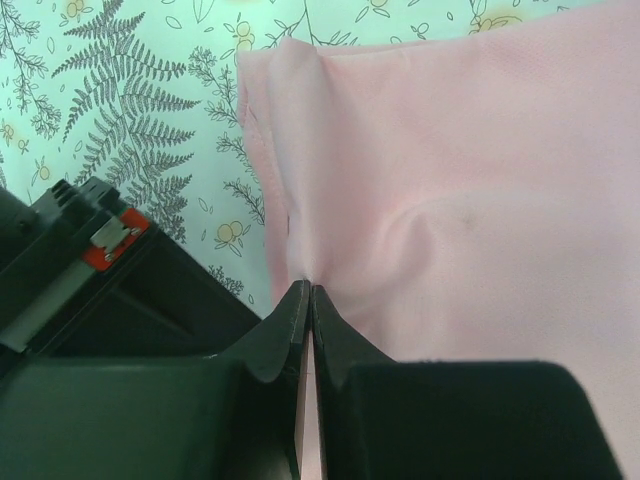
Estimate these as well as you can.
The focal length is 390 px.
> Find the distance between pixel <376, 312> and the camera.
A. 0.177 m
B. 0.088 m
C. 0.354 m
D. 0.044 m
A
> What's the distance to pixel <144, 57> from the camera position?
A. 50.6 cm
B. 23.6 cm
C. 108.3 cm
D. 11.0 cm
B
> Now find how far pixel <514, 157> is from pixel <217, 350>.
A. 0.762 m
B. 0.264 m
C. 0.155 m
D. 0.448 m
C
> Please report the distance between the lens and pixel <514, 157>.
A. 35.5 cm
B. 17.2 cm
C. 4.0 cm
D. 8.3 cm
B
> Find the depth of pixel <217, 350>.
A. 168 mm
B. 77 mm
A
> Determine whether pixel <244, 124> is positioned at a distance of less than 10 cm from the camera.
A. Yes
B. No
B
